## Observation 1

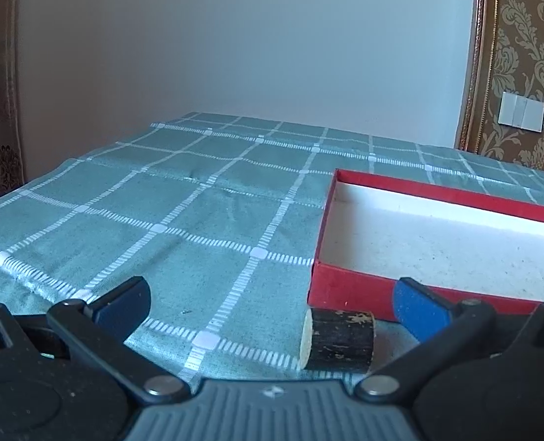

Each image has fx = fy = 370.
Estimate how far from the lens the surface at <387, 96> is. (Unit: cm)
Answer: About 85.4 cm.
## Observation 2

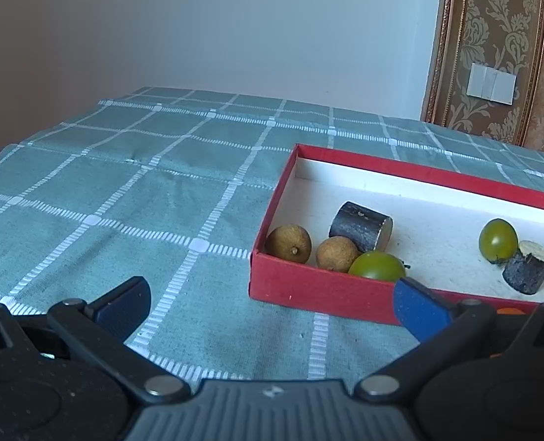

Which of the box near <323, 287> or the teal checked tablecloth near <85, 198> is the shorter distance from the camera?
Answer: The box.
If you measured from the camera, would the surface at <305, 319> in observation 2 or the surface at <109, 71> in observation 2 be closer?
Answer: The surface at <305, 319> in observation 2.
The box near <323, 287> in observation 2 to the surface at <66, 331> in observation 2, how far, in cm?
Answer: About 14.1 cm.
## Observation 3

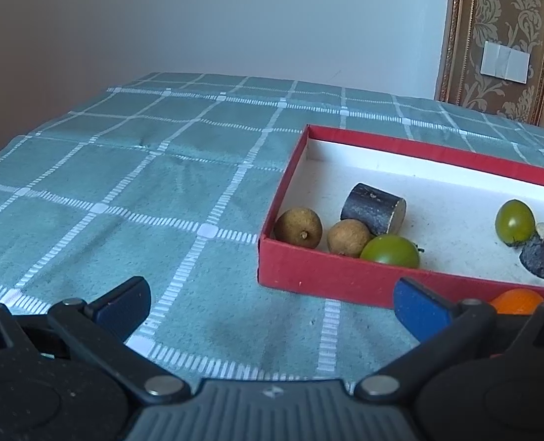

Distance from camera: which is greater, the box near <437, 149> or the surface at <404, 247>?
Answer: The box near <437, 149>.
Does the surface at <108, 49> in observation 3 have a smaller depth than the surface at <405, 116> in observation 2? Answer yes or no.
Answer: Yes.
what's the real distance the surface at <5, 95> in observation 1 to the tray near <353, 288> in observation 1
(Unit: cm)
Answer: About 104.0 cm.
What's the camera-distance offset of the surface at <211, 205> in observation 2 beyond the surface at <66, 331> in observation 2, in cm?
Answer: About 22.7 cm.
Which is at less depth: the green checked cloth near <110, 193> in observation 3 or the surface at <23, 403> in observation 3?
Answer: The surface at <23, 403> in observation 3.
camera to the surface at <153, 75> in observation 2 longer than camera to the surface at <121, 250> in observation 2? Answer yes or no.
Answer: Yes.
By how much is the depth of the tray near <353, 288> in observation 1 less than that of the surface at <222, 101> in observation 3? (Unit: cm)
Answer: 29.5 cm.
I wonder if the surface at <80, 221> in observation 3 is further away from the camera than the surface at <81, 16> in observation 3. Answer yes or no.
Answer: No.
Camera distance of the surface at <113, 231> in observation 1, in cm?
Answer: About 29.3 cm.
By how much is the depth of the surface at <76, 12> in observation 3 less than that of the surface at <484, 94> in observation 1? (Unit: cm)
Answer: 10.5 cm.
